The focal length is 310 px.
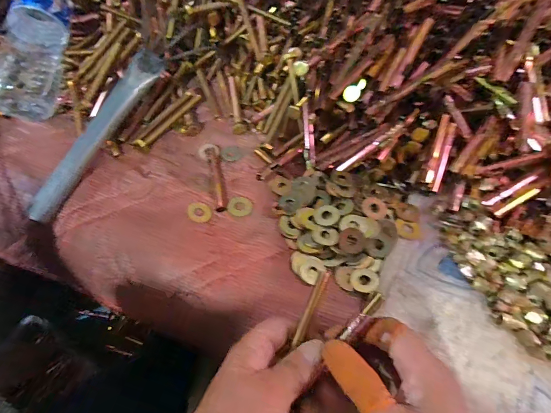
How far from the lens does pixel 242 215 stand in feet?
1.047

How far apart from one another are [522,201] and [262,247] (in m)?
0.263

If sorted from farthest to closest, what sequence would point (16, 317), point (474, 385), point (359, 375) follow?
point (16, 317)
point (474, 385)
point (359, 375)

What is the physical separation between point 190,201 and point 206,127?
11.5 cm

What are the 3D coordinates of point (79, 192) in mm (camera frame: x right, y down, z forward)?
(-204, -15, 301)

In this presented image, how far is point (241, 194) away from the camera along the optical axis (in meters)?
0.332

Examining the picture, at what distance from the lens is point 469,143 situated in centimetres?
36.4

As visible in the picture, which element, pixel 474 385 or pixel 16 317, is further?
pixel 16 317

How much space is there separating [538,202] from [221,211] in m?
0.312

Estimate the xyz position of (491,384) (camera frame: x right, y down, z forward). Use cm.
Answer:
(16.3, 13.7, 26.1)

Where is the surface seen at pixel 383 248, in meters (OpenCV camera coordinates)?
(0.101, 0.040, 0.310)

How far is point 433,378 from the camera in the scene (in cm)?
19.1

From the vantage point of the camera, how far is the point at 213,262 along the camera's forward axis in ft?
0.935

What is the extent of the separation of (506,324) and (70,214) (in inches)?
16.34

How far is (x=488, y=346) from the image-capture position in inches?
10.86

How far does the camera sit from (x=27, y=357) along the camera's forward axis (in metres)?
0.585

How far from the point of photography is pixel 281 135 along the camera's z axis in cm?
38.9

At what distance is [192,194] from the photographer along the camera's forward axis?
12.76 inches

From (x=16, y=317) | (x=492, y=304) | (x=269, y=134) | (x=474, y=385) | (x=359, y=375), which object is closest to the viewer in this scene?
(x=359, y=375)

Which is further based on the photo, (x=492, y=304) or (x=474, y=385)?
(x=492, y=304)

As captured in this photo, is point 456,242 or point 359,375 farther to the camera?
point 456,242

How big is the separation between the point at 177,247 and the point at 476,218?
11.70 inches

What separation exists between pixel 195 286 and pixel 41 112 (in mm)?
272
